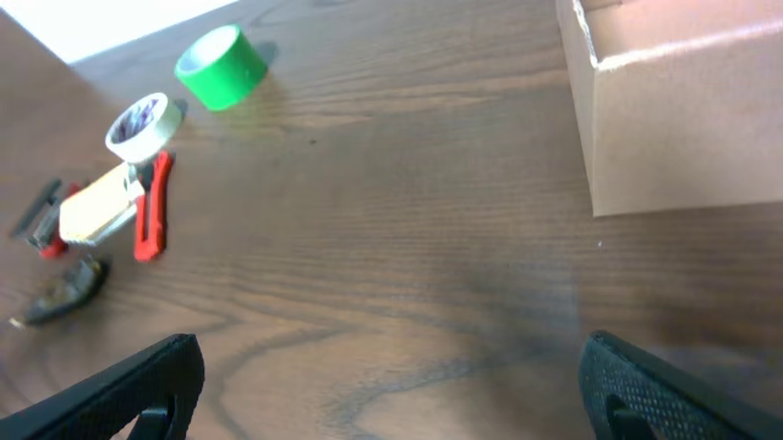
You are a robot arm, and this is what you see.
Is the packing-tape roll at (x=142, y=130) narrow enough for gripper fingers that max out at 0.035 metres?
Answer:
no
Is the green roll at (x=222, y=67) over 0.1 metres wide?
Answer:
no
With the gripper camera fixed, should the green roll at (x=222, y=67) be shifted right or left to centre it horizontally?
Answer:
right
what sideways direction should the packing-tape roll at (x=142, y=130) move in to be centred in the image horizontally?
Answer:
right
